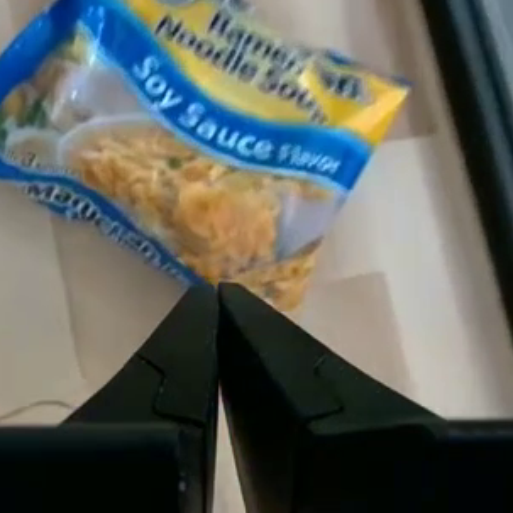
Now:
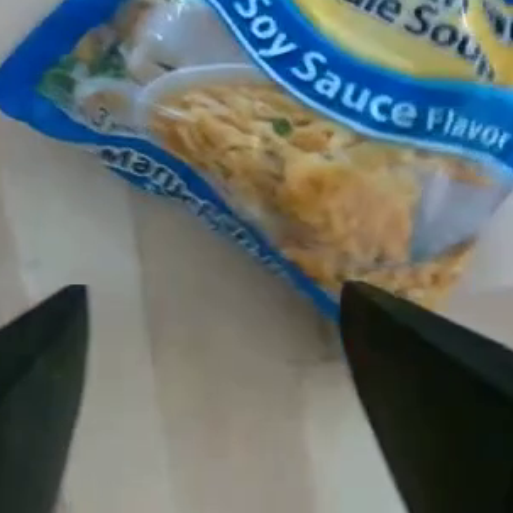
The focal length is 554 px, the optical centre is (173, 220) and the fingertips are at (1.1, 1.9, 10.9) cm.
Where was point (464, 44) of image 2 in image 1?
[303, 97]
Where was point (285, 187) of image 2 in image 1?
[178, 208]
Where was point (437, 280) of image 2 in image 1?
[296, 273]
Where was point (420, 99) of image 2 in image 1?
[274, 138]
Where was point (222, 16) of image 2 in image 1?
[123, 76]
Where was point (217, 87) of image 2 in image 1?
[123, 133]
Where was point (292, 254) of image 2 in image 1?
[186, 260]
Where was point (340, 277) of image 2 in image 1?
[223, 276]
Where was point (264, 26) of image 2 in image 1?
[156, 84]
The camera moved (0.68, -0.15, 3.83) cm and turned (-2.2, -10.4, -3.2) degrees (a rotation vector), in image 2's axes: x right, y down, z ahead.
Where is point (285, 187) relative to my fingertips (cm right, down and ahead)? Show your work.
Match in image 1: (178, 208)
Lens distortion: small
With the camera's turn undone = (178, 208) rotated by (2.2, 10.4, 3.2) degrees = (281, 189)
Disparity in x = 281 − 285 = -4 px, too small to triangulate
Estimated depth ≈ 13.9 cm
Right of the camera = (x − centre x) × depth / focal length = (285 − 173) × 13.9 / 554 = 2.8 cm
Down from the camera = (y − centre y) × depth / focal length = (187 − 220) × 13.9 / 554 = -0.8 cm
Offset = (right, down, depth) − fingertips = (2.8, -0.8, 13.9) − (1.1, 1.9, 10.9) = (1.7, -2.7, 3.0) cm
If I closed now, would that point be between the fingertips? no
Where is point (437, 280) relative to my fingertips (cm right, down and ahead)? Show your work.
Match in image 1: (296, 273)
Lens distortion: small
With the camera's turn undone = (296, 273) rotated by (2.2, 10.4, 3.2) degrees = (404, 264)
Disparity in x = 404 − 437 = -33 px
Pixels from centre = 404 − 173 = 231 px
Depth = (focal length × move right − pixels from centre × move ahead) / disparity = (554 × 0.68 − 231 × 3.83) / (-33) = (376.72 − 884.73) / (-33) = -508.01 / (-33) = 15.4 cm
Right of the camera = (x − centre x) × depth / focal length = (437 − 173) × 15.4 / 554 = 7.3 cm
Down from the camera = (y − centre y) × depth / focal length = (280 − 220) × 15.4 / 554 = 1.7 cm
Offset = (right, down, depth) − fingertips = (7.3, 1.7, 15.4) − (1.1, 1.9, 10.9) = (6.2, -0.2, 4.5) cm
If I closed now, would that point be between the fingertips? no
